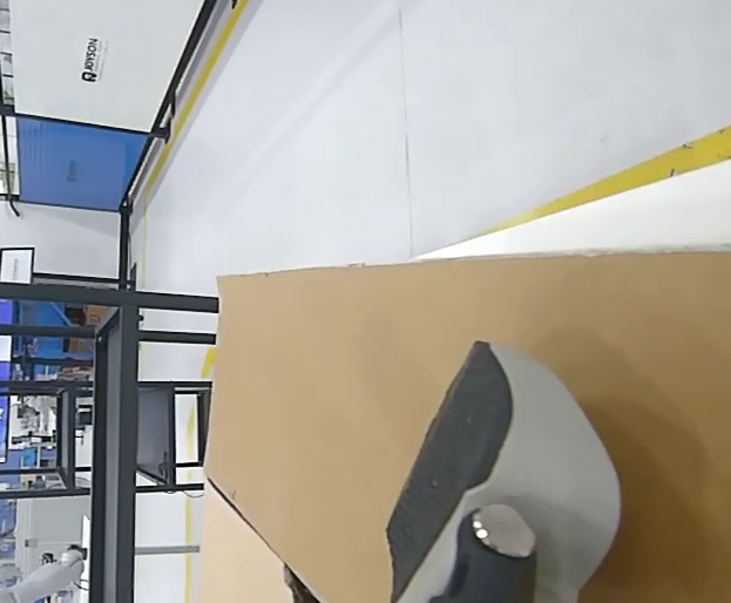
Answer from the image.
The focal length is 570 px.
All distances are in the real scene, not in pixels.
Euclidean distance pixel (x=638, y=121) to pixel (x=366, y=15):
97.2 cm
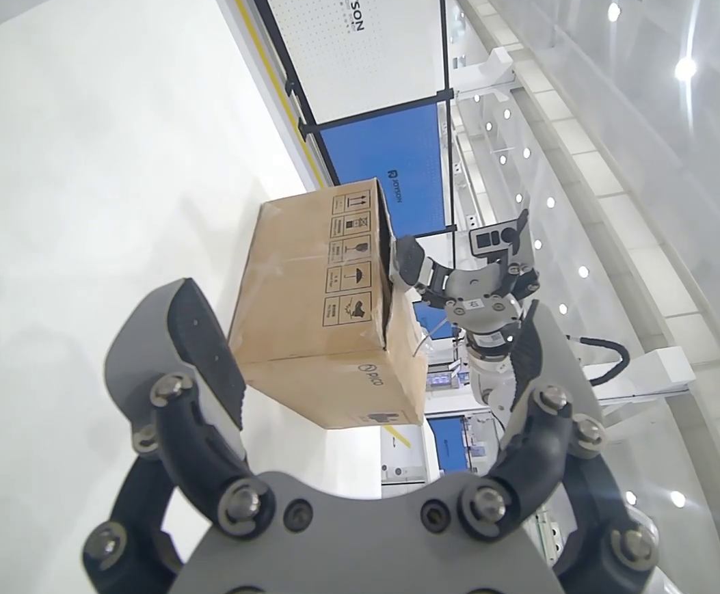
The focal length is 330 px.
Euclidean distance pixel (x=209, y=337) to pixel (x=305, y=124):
268.2 cm
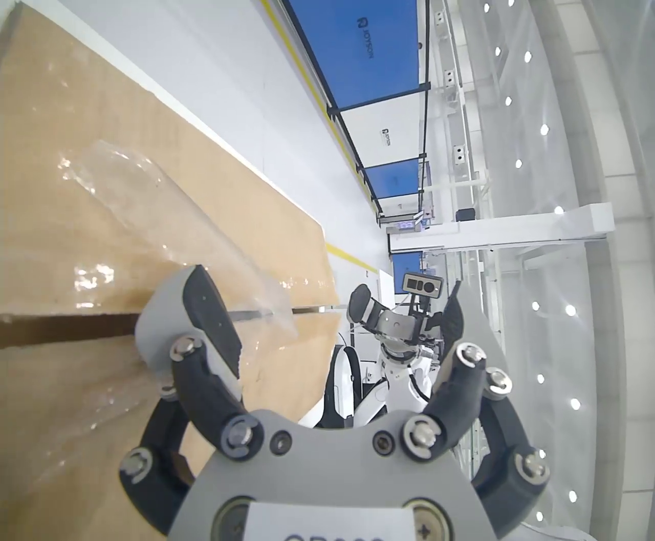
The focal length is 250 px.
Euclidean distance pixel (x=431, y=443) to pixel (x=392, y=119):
323.0 cm
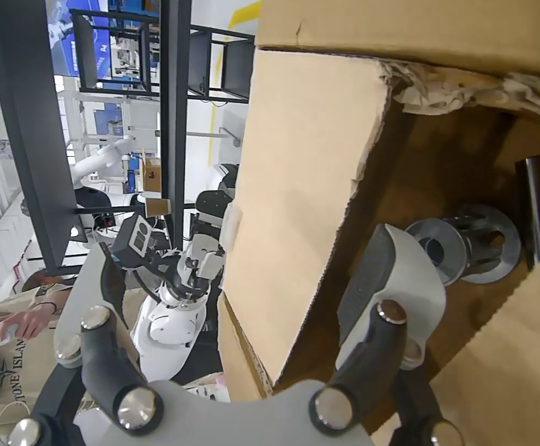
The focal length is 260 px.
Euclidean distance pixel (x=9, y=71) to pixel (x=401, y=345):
69.6 cm
